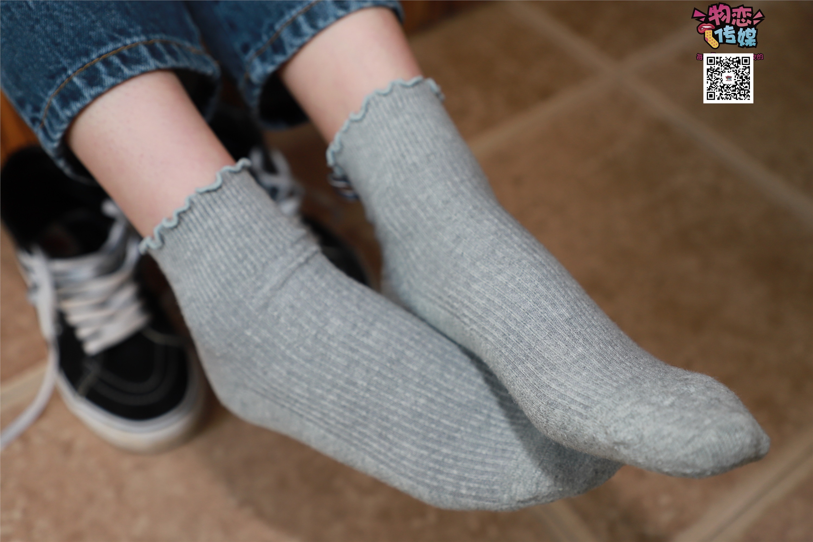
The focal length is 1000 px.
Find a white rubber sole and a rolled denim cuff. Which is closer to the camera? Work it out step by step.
White rubber sole: at (144, 429), depth: about 68.2 cm
Rolled denim cuff: at (117, 75), depth: about 55.9 cm
Depths: 55.9 < 68.2
Answer: rolled denim cuff
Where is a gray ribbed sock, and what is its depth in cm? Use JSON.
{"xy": [347, 363], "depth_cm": 56.3}
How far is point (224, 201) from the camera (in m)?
0.562
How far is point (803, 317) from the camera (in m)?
0.784
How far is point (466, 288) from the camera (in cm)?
55.2
